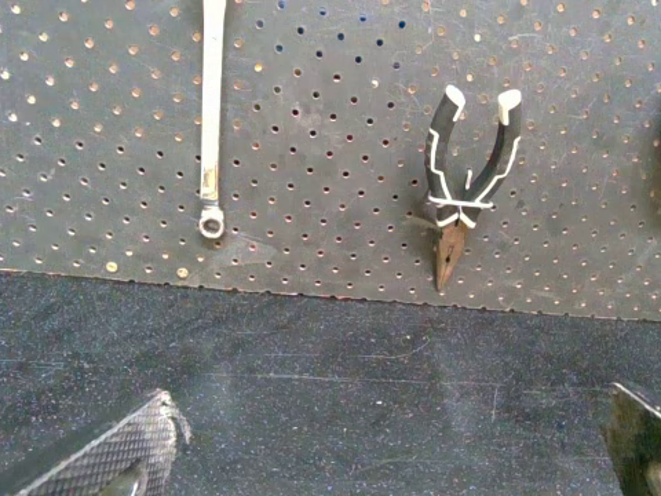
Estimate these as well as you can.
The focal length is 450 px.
To reach the pegboard at x=631, y=232, the hand has to go right.
The gap between the jaw tips and the wrench at x=210, y=197 is about 27 cm.
Projected onto the approach axis, the distance from the fingertips to the pegboard at x=631, y=232 comes to 27 cm.
